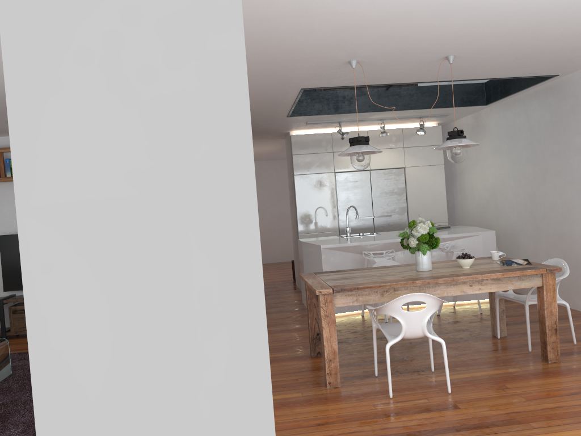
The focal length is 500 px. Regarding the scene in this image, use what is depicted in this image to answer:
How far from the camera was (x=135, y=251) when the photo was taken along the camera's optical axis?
5.55 ft

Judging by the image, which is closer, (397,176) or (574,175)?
(574,175)

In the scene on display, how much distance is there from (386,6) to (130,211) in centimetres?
214

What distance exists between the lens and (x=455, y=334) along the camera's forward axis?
4866 millimetres

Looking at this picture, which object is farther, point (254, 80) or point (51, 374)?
point (254, 80)

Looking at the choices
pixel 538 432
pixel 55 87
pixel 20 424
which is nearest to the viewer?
pixel 55 87

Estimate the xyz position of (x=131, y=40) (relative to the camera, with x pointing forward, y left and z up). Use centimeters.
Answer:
(168, 53, 59)

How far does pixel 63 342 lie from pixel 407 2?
259cm

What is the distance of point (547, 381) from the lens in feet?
11.5

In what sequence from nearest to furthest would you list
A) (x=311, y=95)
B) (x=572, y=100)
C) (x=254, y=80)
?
1. (x=254, y=80)
2. (x=572, y=100)
3. (x=311, y=95)

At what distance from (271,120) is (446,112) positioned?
2.52m

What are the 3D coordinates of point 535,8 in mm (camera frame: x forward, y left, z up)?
(3254, -1583, 1352)

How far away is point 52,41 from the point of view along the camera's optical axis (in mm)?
1655

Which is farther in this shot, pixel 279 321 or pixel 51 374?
pixel 279 321

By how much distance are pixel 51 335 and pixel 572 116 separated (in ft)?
17.7

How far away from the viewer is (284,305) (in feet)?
22.8

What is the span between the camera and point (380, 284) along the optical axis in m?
3.70

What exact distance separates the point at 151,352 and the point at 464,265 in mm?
3092

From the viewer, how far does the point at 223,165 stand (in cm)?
172

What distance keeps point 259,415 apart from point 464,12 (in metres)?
2.78

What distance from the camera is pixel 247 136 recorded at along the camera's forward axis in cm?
173

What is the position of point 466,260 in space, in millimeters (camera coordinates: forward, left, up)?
(4101, -1436, -345)

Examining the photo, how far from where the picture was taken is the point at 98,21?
1669mm
